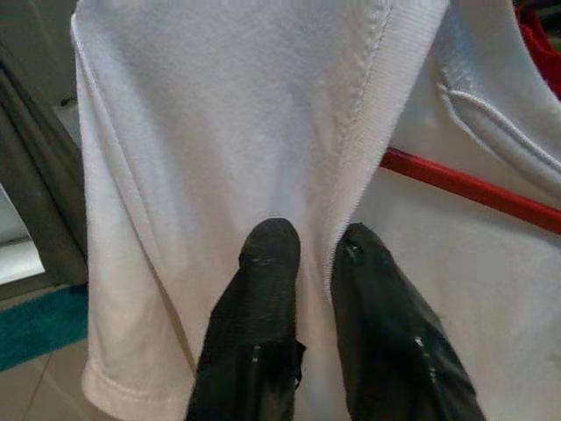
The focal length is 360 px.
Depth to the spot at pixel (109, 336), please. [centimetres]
16 cm
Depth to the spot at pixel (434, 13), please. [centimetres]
7 cm
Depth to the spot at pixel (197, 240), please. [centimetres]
13 cm
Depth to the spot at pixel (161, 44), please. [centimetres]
10 cm
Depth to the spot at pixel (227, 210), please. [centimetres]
12 cm
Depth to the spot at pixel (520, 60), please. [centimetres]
8 cm
